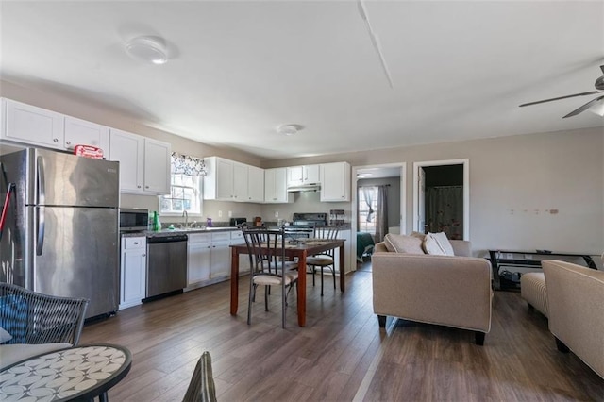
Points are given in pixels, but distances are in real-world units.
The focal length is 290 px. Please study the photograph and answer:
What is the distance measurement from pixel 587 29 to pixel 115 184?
4.36 metres

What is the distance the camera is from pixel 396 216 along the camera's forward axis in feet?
27.6

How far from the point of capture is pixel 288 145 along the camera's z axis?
545 centimetres

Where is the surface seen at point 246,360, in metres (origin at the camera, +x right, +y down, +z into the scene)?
(-0.42, 1.21, 2.17)

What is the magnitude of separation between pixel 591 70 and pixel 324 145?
3.59 m

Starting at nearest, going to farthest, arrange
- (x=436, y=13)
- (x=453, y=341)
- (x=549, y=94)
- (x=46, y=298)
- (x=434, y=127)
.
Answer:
(x=46, y=298)
(x=436, y=13)
(x=453, y=341)
(x=549, y=94)
(x=434, y=127)

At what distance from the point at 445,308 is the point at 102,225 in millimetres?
3468

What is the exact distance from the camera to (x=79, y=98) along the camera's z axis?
327 cm

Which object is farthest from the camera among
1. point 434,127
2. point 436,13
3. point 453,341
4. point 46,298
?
point 434,127

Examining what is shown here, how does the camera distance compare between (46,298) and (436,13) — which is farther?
(436,13)

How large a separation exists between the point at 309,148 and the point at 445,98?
2.85 m

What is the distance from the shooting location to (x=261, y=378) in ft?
6.34

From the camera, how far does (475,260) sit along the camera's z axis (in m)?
2.41

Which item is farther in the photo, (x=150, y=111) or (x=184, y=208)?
(x=184, y=208)

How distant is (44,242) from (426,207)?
23.1 ft

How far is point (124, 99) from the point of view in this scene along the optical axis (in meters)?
3.26

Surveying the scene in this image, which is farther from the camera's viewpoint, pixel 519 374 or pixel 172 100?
pixel 172 100

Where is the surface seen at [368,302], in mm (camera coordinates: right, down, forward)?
(846, 1290, 3650)

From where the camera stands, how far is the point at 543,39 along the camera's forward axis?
2.15 metres

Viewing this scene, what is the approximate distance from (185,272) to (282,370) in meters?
2.53

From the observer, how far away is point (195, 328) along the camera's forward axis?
2768 millimetres

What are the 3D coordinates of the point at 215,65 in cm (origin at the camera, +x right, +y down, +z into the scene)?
(-77, -120, 255)

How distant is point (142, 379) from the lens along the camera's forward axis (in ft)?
6.26
